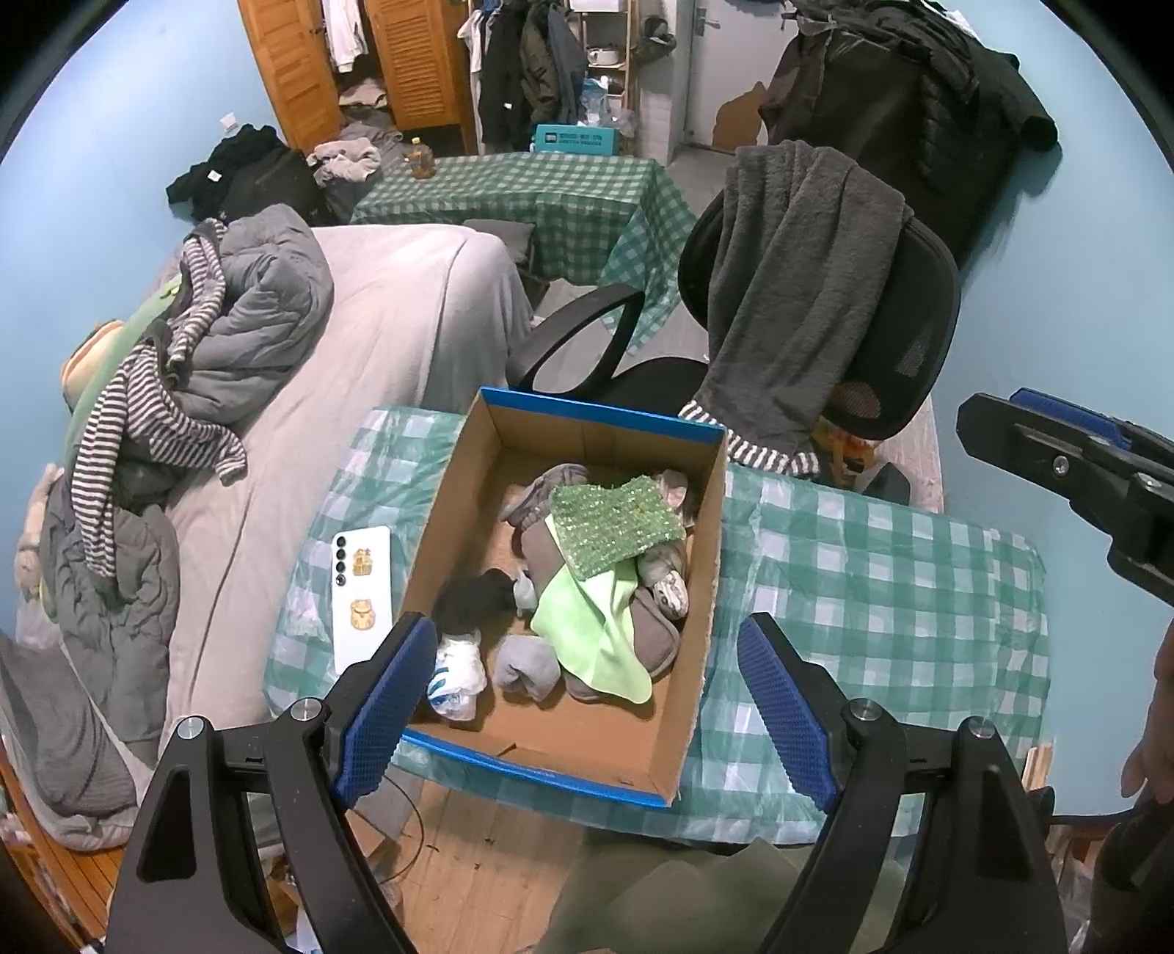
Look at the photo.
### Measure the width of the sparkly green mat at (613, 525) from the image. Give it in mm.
72 mm

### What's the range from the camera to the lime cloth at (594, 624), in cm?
36.9 cm

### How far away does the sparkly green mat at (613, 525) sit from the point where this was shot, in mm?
384 mm

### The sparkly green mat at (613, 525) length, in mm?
102 mm

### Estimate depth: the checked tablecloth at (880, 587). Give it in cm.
41.3 cm

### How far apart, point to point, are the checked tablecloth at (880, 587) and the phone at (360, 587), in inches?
22.3 in

